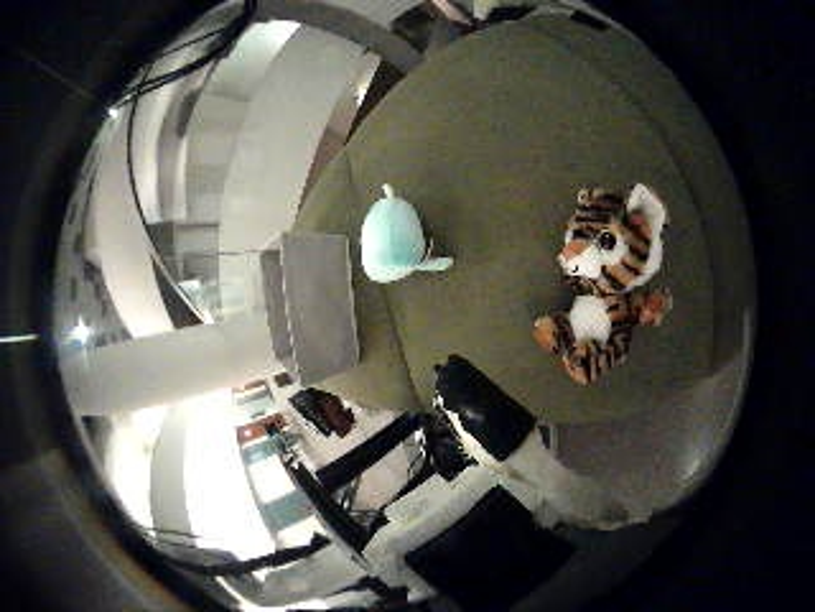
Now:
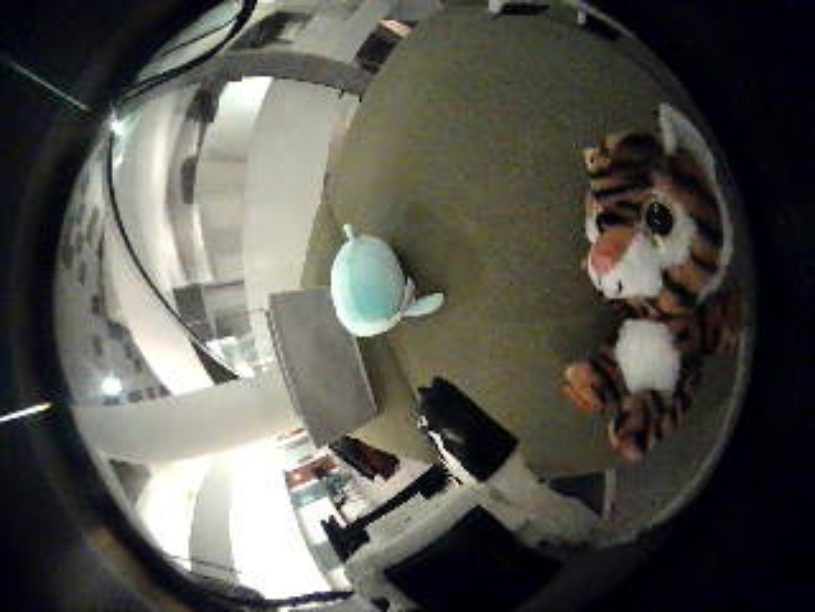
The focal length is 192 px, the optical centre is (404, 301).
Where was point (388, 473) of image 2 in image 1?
[346, 430]
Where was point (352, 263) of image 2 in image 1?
[390, 220]
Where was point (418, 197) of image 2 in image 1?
[446, 176]
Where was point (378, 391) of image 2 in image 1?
[363, 336]
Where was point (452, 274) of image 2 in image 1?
[458, 239]
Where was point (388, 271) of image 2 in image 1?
[417, 227]
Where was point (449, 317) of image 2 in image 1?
[451, 274]
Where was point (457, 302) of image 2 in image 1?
[460, 264]
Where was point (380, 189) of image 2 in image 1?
[410, 159]
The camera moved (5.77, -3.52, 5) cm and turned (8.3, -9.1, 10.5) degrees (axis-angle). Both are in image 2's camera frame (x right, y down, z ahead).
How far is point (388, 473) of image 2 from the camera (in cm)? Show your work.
Same point in image 1: (346, 430)
Lens distortion: too large to triangulate
Estimated depth ≈ 107.9 cm
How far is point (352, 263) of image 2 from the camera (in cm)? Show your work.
Same point in image 1: (390, 220)
Lens distortion: small
Without the rotation = (390, 220) rotated by (-8.3, 9.1, -10.5) degrees = (409, 252)
Parallax in x = 409 − 352 = 57 px
Pixels from centre = 409 − 404 = 5 px
Depth = (focal length × move right − pixels from centre × move ahead) ÷ parallax = (192 × 5.77 − 5 × 5) ÷ 57 = (1107.84 − 25) ÷ 57 = 1082.84 ÷ 57 = 19.0 cm
